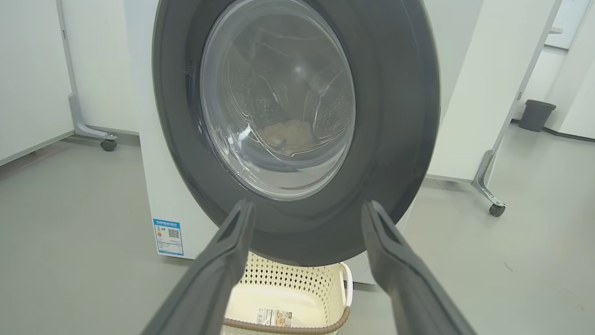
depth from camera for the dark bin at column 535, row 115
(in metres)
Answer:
Depth: 3.146 m.
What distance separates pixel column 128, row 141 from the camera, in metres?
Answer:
Estimated at 1.410 m.
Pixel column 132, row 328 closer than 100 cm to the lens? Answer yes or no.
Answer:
yes
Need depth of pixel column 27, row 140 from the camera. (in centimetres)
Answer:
Its depth is about 110.1 cm.
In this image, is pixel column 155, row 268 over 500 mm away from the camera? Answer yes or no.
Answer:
yes
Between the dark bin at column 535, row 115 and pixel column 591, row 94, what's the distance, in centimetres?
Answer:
Just about 54.1 cm.
